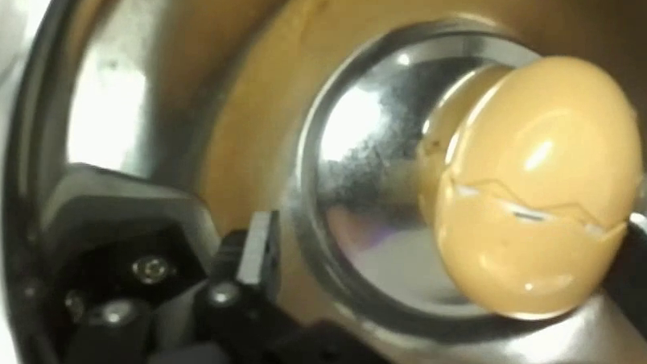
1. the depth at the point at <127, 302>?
4.4 in
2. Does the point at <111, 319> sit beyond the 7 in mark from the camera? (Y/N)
N
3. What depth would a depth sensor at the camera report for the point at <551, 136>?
5.1 in
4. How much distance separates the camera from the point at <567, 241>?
5.2 in
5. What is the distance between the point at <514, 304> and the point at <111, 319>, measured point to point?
3.5 in
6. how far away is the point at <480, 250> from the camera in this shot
5.4 in
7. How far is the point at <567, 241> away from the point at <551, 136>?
0.9 in
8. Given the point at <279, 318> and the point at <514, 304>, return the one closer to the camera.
the point at <279, 318>
